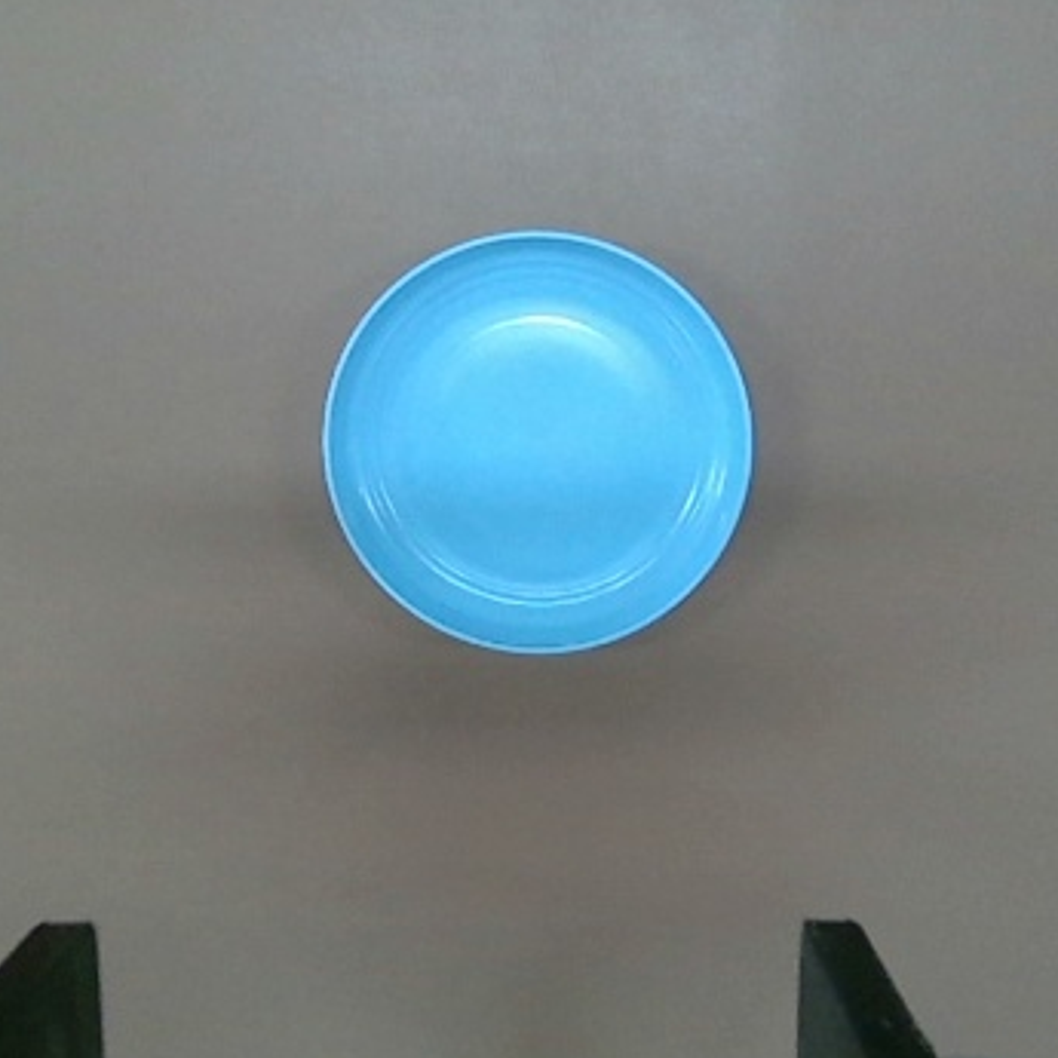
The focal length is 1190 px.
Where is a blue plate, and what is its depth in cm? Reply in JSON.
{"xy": [535, 440], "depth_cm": 56.7}
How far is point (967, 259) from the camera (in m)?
0.550
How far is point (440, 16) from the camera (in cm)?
53.3
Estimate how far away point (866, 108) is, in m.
0.537
